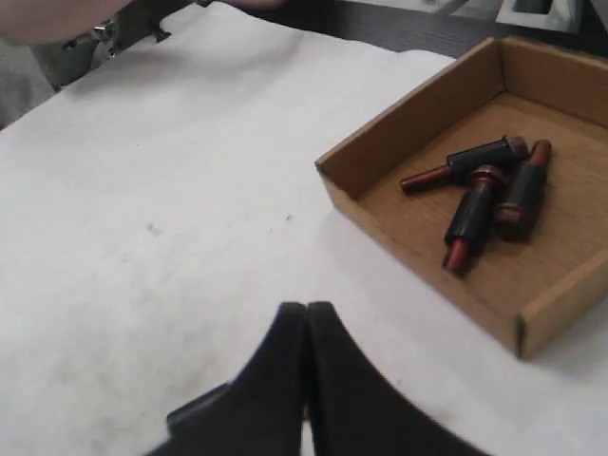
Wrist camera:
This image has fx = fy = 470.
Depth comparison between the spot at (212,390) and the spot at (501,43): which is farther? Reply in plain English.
The spot at (501,43), by depth.
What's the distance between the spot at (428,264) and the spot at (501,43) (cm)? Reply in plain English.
18.2 cm or so.
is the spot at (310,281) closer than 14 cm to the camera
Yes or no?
No.
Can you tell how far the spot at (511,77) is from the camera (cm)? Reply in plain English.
It's about 32.8 cm away.
